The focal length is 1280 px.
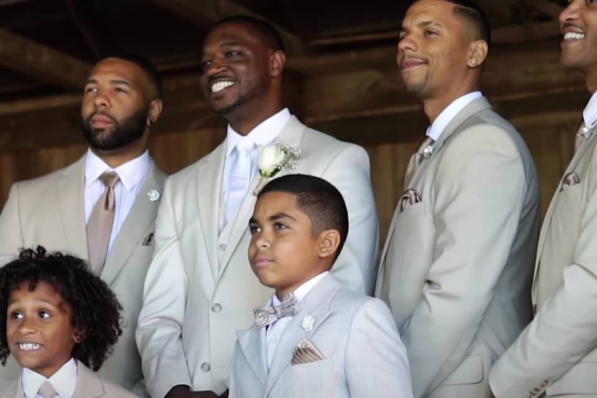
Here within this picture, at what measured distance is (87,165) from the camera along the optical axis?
14.5 ft

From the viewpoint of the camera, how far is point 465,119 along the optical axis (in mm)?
3676

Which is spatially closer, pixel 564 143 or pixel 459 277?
pixel 459 277

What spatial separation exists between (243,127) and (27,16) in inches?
115

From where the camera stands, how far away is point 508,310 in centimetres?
350

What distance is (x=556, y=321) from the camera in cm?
304

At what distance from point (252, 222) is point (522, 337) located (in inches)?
29.2

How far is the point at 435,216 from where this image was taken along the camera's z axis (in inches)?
138

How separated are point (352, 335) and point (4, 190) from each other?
4.53 meters

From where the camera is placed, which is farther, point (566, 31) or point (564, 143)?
point (564, 143)

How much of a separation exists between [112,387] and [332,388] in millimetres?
855

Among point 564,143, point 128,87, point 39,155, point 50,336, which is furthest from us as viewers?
point 39,155

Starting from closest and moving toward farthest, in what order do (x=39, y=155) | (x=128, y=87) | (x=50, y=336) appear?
(x=50, y=336) → (x=128, y=87) → (x=39, y=155)

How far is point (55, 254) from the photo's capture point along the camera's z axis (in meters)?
3.89

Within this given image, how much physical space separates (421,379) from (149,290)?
0.99 metres

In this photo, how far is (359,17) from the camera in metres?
6.20

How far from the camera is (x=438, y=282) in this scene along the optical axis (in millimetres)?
3338

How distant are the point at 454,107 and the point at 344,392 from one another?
1.07 meters

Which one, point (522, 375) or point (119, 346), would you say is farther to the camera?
point (119, 346)

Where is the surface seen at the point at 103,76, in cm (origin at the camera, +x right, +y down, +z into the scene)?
(-69, -43, 454)

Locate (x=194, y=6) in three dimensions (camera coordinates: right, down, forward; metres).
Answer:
(-0.46, -0.85, 5.64)

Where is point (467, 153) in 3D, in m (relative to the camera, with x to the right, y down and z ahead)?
(0.46, -0.12, 3.50)

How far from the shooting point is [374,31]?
6.17m
